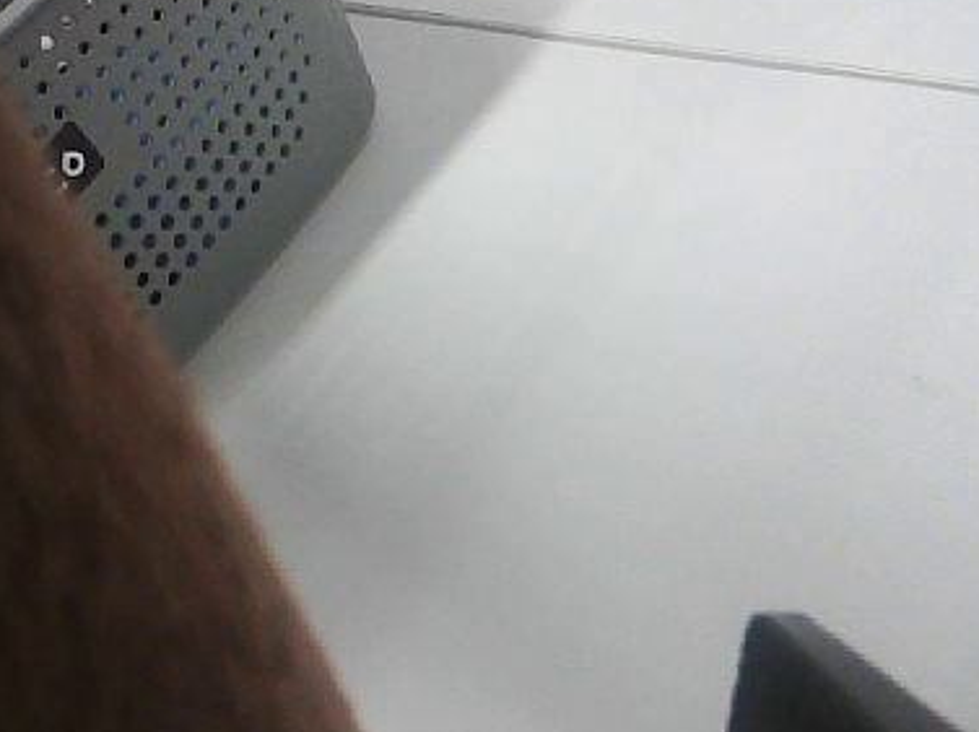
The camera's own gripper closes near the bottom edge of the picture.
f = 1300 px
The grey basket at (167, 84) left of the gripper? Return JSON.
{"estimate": true}
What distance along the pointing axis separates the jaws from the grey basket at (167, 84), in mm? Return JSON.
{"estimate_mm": 270}
